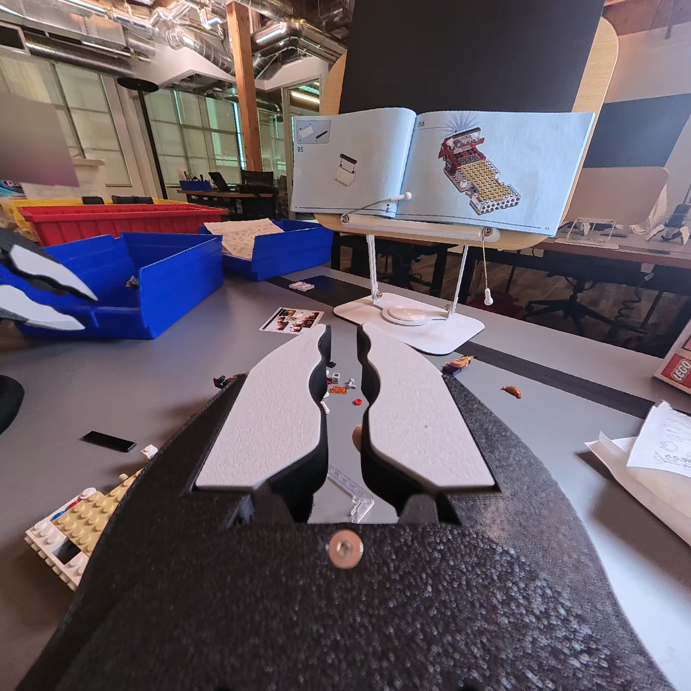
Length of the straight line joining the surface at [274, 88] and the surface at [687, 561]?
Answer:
6742 millimeters
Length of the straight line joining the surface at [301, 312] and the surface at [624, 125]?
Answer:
1479 millimeters
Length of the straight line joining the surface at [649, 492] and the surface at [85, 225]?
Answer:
977 millimeters
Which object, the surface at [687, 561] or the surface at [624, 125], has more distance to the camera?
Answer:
the surface at [624, 125]
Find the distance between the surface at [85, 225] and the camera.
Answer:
640 millimeters
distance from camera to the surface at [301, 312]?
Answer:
518 millimeters
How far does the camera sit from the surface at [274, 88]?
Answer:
4961 millimeters
